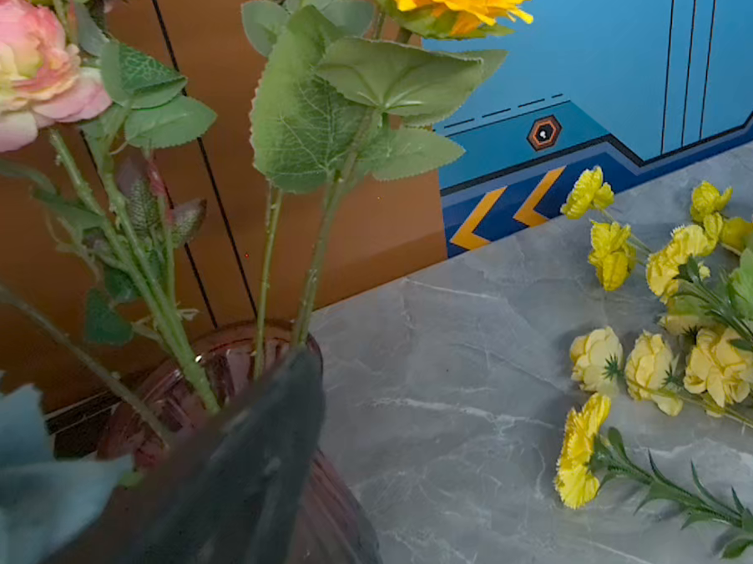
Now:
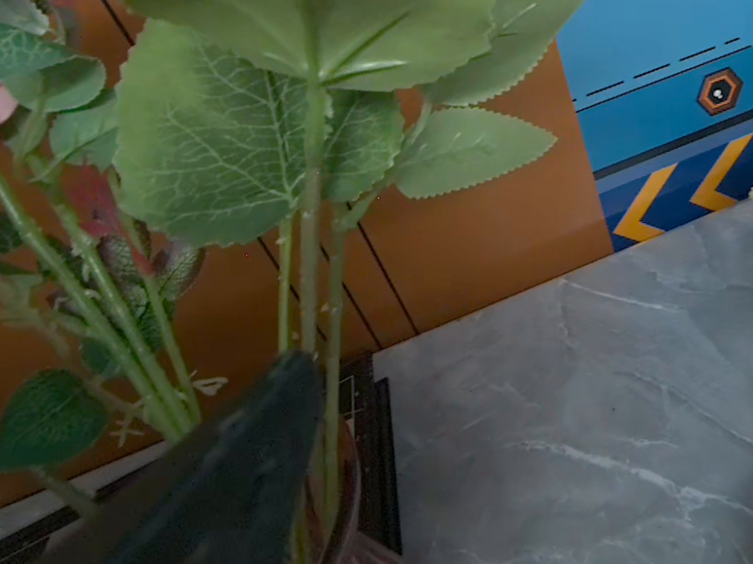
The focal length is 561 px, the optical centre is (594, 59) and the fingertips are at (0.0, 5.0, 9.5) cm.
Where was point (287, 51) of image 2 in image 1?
[374, 93]
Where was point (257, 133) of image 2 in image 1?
[320, 132]
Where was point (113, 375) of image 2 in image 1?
[125, 299]
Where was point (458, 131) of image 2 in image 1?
[409, 141]
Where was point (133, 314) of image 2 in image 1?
[146, 255]
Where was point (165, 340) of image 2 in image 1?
[168, 276]
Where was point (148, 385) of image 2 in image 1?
[156, 305]
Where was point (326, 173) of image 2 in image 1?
[356, 157]
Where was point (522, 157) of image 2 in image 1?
[442, 160]
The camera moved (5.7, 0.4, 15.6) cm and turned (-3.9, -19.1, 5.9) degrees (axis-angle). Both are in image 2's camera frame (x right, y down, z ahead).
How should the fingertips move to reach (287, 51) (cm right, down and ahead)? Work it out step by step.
Same point in image 1: (374, 93)
Lens distortion: small
Without the rotation = (374, 93) rotated by (3.9, 19.1, -5.9) degrees = (574, 65)
Parallax in x = 574 - 287 = 287 px
Pixels from centre = 574 - 594 = -20 px
Depth = (focal length * move right - pixels from centre * move ahead) / parallax = (561 * 5.7 - (-20) * 15.6) / 287 = (3197.7 - (-312)) / 287 = 3509.7 / 287 = 12.2 cm
Right of the camera = (x - centre x) * depth / focal length = (287 - 594) * 12.2 / 561 = -6.7 cm
Down from the camera = (y - centre y) * depth / focal length = (51 - 59) * 12.2 / 561 = -0.2 cm
Offset = (right, down, depth) - fingertips = (-6.7, -0.2, 12.2) - (0.0, 5.0, 9.5) = (-6.7, -5.2, 2.7) cm
Between the fingers? no
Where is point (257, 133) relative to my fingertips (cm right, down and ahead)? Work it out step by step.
Same point in image 1: (320, 132)
Lens distortion: small
Without the rotation = (320, 132) rotated by (3.9, 19.1, -5.9) degrees = (533, 104)
Parallax in x = 533 - 257 = 276 px
Pixels from centre = 533 - 594 = -61 px
Depth = (focal length * move right - pixels from centre * move ahead) / parallax = (561 * 5.7 - (-61) * 15.6) / 276 = (3197.7 - (-951.6)) / 276 = 4149.3 / 276 = 15.0 cm
Right of the camera ≈ -9.0 cm
Down from the camera ≈ 1.8 cm
Offset = (right, down, depth) - fingertips = (-9.0, 1.8, 15.0) - (0.0, 5.0, 9.5) = (-9.0, -3.2, 5.5) cm
Between the fingers? no
